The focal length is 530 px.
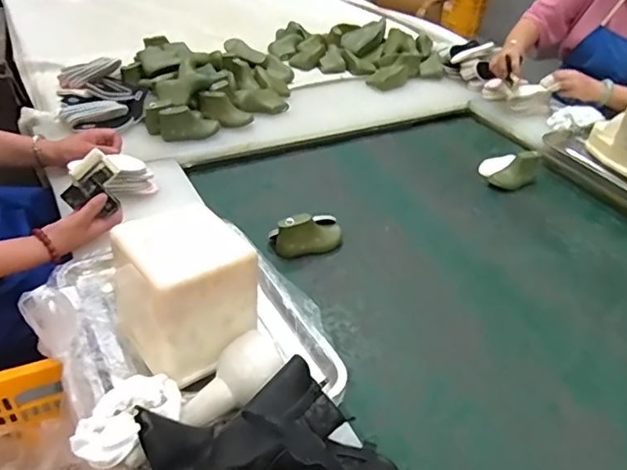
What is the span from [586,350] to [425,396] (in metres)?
0.292

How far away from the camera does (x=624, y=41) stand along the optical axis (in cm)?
149.8

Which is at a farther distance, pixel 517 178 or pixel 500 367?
pixel 517 178

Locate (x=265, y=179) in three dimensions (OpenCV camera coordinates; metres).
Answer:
(-0.108, -0.123, 1.170)

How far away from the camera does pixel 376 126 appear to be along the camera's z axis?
1.411 metres

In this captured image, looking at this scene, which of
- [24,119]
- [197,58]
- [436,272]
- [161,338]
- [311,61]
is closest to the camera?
[161,338]

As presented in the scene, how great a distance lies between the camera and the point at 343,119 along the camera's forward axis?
1.386 meters

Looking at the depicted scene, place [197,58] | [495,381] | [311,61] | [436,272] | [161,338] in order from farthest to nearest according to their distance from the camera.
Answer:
[311,61] → [197,58] → [436,272] → [495,381] → [161,338]

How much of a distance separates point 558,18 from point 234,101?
3.363ft

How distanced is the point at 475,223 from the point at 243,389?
2.344 ft

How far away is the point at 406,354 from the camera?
2.645 feet

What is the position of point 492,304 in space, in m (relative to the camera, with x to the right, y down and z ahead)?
(0.315, 0.122, 0.934)

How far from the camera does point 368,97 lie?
4.935 ft

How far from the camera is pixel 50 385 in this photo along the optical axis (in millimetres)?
843

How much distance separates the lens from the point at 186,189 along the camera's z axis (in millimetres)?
1023

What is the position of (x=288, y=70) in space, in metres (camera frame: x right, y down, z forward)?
(-0.073, -0.469, 1.502)

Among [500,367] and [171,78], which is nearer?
[500,367]

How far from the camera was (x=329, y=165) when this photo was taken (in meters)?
1.216

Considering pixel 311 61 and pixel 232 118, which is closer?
pixel 232 118

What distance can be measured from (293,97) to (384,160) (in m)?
0.319

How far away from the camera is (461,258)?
104.2 centimetres

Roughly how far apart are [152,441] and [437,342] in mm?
475

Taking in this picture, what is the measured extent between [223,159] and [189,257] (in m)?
0.622
